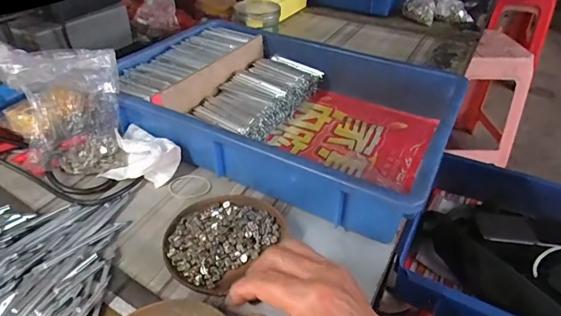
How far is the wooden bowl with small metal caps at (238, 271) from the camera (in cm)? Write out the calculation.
Opposite edges: (174, 278), (263, 199)
Physical span ≈ 11.6 cm
Apparent span = √((263 − 174)² + (278 − 199)²) = 119 px
Focal length ≈ 380 px
Distance from the camera = focal length × physical span / apparent span = 380 × 11.6 / 119 = 37.0 cm
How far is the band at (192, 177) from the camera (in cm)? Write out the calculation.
Opposite edges: (168, 189), (211, 183)
Physical span ≈ 5.1 cm
Apparent span = √((211 − 168)² + (189 − 183)²) = 43 px
Distance from the camera = focal length × physical span / apparent span = 380 × 5.1 / 43 = 45.1 cm
